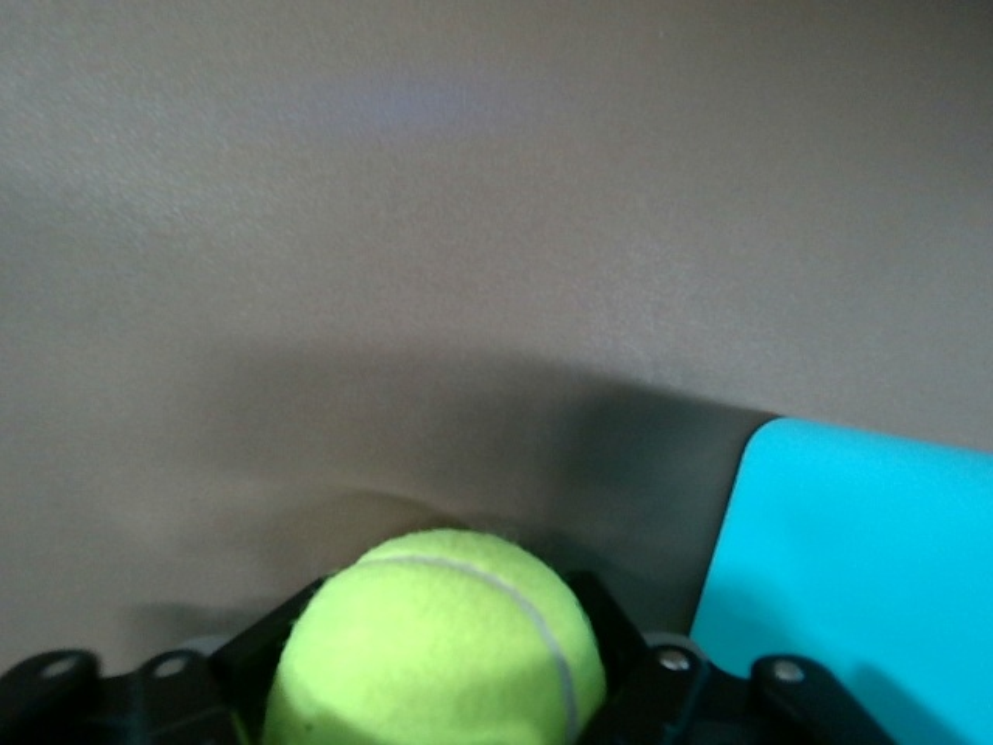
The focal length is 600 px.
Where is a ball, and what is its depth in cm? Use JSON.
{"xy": [438, 637], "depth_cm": 10.4}
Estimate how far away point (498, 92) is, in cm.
13.9
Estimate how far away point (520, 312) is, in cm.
14.7
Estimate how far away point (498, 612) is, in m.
0.109
